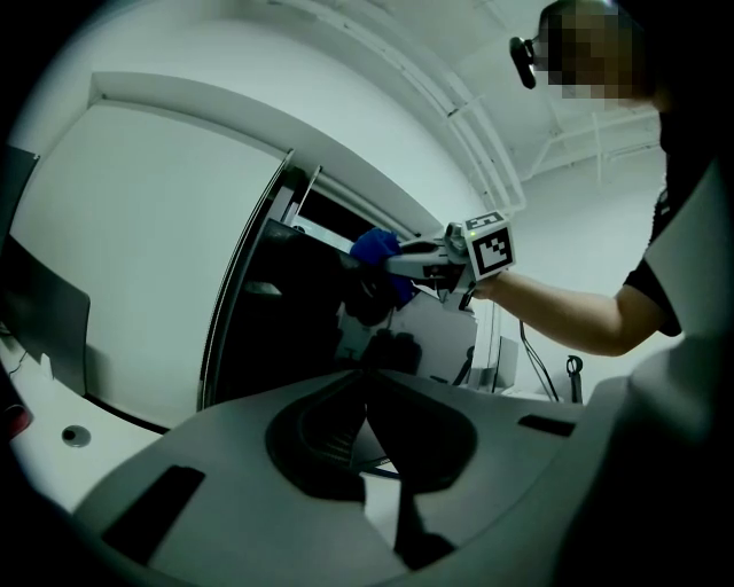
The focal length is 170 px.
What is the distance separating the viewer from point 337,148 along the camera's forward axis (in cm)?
58.1

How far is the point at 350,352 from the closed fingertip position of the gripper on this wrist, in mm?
134

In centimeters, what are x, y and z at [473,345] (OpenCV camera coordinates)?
(34.0, 18.1, 47.3)

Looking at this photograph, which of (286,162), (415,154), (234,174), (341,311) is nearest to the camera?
(341,311)

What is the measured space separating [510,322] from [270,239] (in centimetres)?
220.3

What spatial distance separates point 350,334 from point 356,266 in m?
0.098

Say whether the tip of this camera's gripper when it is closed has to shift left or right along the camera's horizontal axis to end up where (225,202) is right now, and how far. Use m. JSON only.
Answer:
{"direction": "left", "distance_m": 0.478}

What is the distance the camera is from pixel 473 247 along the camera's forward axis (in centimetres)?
19.5

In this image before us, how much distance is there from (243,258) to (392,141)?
3.089 ft

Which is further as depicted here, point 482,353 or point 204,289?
point 482,353

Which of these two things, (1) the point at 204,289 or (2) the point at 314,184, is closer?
(1) the point at 204,289

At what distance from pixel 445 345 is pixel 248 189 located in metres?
0.792

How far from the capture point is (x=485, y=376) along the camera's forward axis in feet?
2.987

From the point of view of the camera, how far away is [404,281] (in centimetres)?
27.2

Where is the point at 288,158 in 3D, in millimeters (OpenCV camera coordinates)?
(-315, -538, 585)

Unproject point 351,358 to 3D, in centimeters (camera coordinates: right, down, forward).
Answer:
(-1.8, 10.1, 23.5)

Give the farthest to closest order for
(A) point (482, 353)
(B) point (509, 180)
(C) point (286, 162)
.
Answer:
(B) point (509, 180)
(A) point (482, 353)
(C) point (286, 162)

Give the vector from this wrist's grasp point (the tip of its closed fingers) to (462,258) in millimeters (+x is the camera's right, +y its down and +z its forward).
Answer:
(126, -93, 104)

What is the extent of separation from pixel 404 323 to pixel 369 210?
720 mm

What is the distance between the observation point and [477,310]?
3.814ft

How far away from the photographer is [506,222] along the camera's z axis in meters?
0.171

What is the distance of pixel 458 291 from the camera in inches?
9.35

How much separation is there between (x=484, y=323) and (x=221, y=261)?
1709 millimetres

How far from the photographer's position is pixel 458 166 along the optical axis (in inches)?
54.22

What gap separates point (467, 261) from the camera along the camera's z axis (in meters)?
0.209

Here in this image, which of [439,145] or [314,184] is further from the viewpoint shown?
[439,145]

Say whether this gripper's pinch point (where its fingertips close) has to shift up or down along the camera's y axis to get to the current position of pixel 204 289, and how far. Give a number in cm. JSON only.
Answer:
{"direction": "up", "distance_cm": 4.8}
